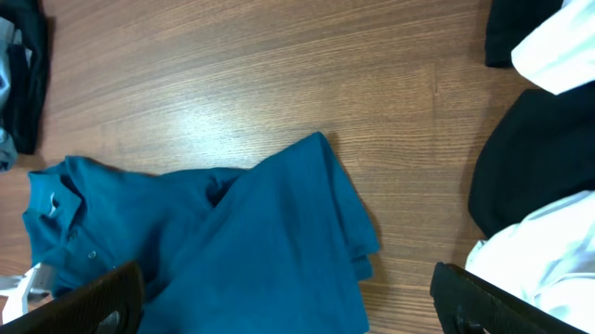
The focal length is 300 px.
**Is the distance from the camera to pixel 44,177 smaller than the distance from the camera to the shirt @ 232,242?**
no

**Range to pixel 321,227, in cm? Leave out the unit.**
32.1

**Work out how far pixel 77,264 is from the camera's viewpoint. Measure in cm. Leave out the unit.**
44.6

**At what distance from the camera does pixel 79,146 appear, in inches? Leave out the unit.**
19.7

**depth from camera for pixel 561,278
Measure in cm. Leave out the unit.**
21.3

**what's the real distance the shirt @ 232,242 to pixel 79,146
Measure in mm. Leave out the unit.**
351

